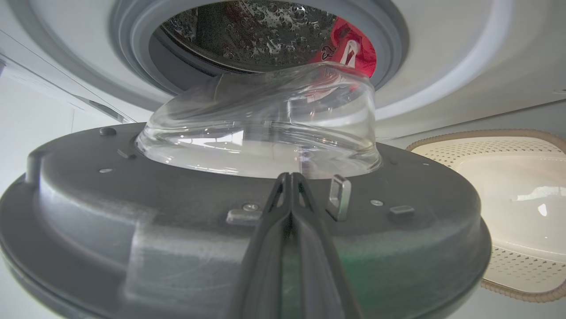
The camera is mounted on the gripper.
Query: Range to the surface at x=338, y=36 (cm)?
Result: 30.8 cm
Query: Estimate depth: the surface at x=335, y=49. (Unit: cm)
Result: 32.8 cm
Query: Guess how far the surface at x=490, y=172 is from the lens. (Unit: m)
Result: 0.411 m
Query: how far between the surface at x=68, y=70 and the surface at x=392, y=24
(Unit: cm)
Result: 33.6 cm
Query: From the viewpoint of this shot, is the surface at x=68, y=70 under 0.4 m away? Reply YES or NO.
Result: YES
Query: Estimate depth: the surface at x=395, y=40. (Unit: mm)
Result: 207 mm
